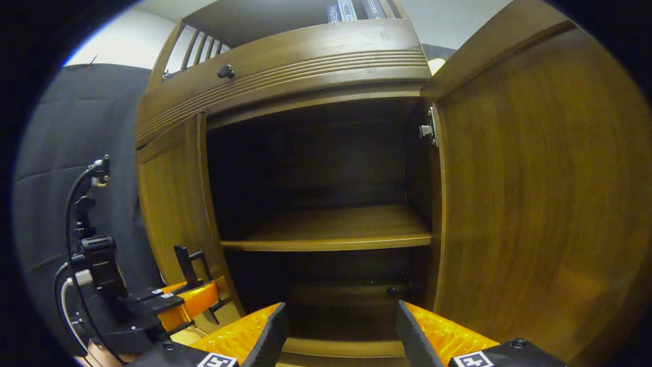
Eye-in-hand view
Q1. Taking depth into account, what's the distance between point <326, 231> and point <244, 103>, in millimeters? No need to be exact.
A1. Approx. 266 mm

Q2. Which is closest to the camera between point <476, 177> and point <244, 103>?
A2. Point <476, 177>

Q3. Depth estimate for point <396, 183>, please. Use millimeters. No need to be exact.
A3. Approx. 610 mm

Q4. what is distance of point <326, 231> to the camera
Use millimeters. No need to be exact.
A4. Approx. 369 mm

